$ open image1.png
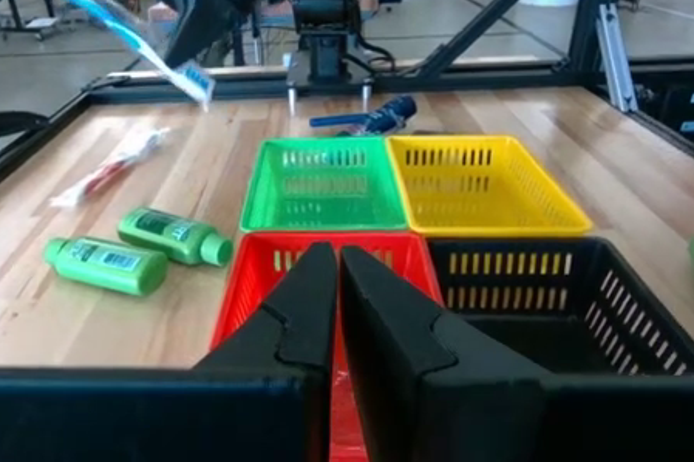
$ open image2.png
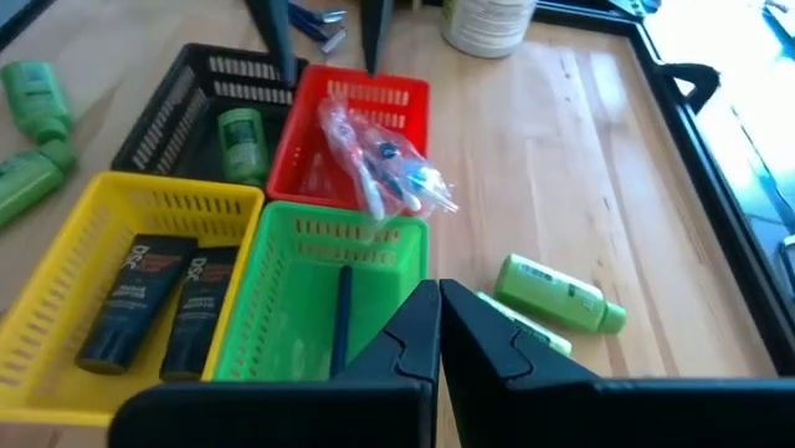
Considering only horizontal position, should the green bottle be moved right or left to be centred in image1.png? right
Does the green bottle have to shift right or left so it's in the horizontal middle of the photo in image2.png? left
